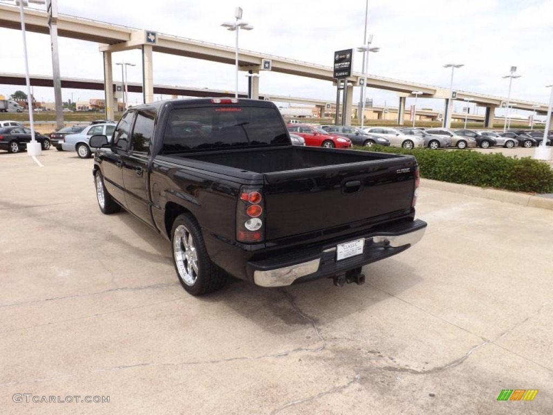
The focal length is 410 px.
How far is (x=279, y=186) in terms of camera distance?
123 inches

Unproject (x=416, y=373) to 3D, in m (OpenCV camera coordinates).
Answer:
(1.02, 1.20, 2.95)

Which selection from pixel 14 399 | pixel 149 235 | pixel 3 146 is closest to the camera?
pixel 14 399

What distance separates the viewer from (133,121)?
17.5 ft

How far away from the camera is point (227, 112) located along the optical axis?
490 centimetres

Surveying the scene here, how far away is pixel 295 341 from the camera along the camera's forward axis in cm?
336

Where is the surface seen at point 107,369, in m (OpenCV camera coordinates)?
(-1.23, 1.18, 2.95)

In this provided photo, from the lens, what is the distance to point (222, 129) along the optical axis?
4855 mm

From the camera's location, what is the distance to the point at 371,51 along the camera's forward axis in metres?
37.7

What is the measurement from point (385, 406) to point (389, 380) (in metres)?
0.28

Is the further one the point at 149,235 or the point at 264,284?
the point at 149,235

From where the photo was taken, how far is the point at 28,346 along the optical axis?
322cm

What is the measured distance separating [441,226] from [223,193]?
490cm

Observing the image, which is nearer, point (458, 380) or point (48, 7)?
point (458, 380)

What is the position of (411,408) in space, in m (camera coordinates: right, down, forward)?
(0.86, 1.28, 2.58)

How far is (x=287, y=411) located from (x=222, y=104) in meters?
3.47

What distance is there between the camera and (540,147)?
20203 millimetres

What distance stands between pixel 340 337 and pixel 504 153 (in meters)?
28.3

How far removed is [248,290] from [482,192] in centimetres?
722

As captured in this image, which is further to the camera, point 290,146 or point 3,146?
point 3,146

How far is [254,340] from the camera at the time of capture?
3355 millimetres

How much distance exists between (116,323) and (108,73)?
53.6 m

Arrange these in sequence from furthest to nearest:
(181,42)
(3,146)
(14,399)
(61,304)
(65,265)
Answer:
1. (181,42)
2. (3,146)
3. (65,265)
4. (61,304)
5. (14,399)
